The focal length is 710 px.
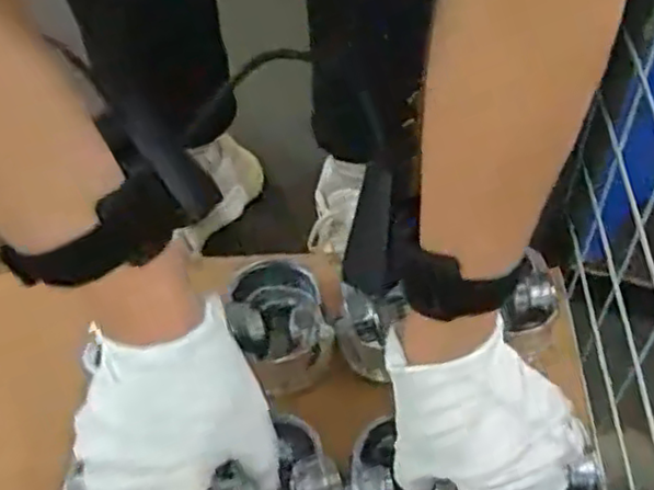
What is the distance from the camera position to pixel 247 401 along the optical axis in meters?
0.391

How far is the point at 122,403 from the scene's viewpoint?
0.382 meters

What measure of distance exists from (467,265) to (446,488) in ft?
0.554

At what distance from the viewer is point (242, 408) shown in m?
0.388

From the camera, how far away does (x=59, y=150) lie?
31.7 centimetres

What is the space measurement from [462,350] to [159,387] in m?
0.157

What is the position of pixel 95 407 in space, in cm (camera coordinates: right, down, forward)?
(-11.6, 8.6, 39.5)

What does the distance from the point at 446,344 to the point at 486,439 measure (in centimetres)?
5.8

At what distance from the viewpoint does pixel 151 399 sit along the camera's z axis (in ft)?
1.237

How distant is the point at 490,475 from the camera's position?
37.9cm

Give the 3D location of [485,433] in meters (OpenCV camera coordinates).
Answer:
(0.089, 0.105, 0.379)

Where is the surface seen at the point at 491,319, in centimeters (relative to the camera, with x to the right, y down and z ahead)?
(9.2, 4.1, 38.0)

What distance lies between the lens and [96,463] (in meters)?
0.399

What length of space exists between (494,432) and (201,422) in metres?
0.156

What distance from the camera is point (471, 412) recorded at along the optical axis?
377 millimetres

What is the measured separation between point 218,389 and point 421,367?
0.349 ft

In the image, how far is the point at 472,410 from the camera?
1.236 feet
